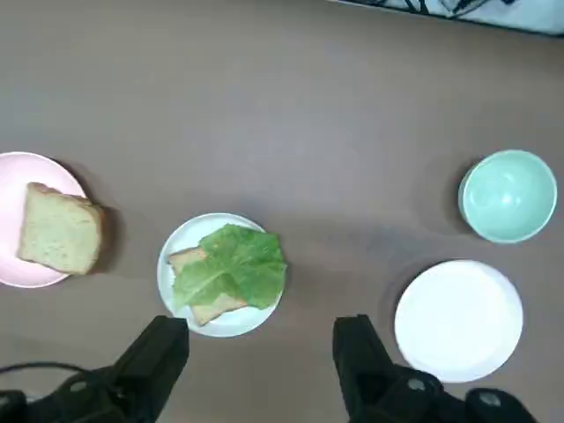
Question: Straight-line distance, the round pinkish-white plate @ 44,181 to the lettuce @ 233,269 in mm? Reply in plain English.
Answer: That's roughly 314 mm.

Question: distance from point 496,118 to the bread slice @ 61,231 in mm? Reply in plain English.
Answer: Somewhere around 629 mm.

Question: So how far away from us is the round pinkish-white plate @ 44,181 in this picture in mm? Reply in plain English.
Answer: I'd say 500 mm.

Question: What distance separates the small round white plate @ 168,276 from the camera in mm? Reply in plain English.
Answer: Looks like 499 mm.

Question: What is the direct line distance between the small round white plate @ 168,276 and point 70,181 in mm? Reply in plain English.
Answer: Close to 195 mm.

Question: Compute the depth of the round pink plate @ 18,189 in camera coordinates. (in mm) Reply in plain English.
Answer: Roughly 503 mm.

